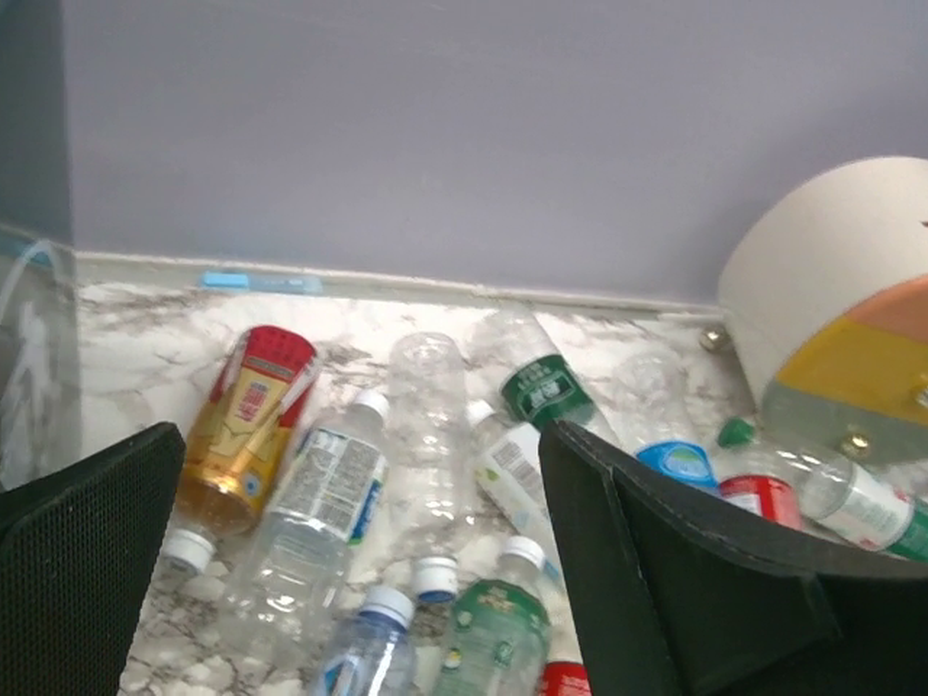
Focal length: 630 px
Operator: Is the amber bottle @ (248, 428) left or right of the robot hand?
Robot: left
